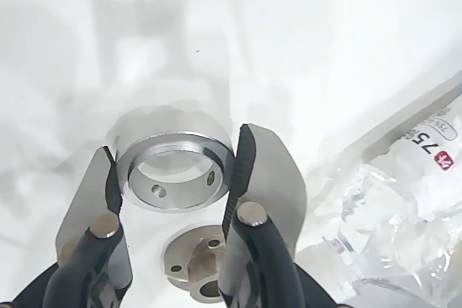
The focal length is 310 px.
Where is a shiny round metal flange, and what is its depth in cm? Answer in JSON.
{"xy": [183, 168], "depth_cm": 14.2}
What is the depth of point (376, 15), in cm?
12.0
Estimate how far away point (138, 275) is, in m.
0.188
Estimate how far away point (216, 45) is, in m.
0.119
